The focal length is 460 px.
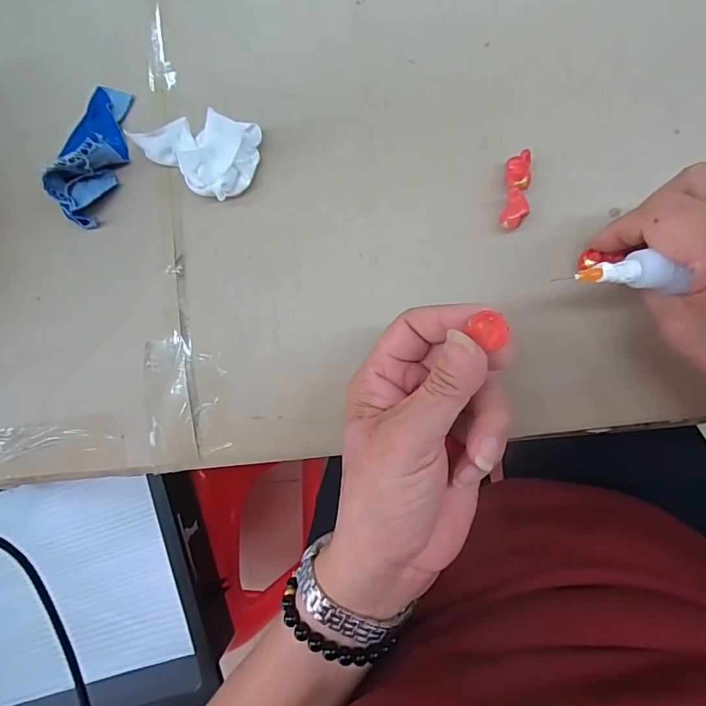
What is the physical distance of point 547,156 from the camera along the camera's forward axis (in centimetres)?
25.7

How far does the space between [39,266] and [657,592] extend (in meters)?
0.41

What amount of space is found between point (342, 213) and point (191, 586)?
0.40m

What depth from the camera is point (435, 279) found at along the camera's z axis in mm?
261

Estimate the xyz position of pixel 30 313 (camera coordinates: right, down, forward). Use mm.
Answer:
(-216, -27, 306)

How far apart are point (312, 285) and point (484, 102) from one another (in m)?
0.15

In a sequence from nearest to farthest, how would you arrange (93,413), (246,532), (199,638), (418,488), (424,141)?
(418,488)
(424,141)
(93,413)
(199,638)
(246,532)

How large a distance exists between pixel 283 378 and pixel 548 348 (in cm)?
15.4

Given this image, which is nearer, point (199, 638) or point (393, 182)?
point (393, 182)

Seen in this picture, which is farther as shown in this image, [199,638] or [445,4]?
[199,638]

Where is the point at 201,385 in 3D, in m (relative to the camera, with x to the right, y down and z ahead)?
(-0.094, 0.020, 0.284)

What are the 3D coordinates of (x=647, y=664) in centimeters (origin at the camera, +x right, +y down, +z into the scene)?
(12.3, 13.0, 19.0)

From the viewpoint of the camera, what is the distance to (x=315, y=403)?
270 mm

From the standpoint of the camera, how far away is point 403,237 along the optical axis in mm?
265

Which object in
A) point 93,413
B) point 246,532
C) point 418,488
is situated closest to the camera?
point 418,488

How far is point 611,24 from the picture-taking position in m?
0.25

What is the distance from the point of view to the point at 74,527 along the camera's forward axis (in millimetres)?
555

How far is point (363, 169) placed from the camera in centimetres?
27.0

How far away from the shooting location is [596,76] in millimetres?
254

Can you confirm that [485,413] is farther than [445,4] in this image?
No

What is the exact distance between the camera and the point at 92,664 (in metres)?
0.51

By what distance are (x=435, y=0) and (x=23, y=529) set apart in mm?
639

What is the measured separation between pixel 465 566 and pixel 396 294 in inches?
6.25
